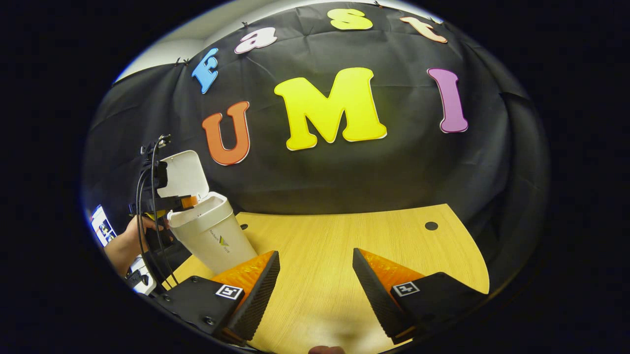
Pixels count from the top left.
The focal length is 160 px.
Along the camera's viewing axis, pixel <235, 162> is 25.1 inches out.
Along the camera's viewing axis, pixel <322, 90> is 17.9 inches out.
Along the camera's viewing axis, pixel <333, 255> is 18.0 inches out.
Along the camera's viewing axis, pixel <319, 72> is 16.8 inches out.
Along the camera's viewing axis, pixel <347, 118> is 18.8 inches out.
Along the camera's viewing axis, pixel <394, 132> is 18.2 inches out.
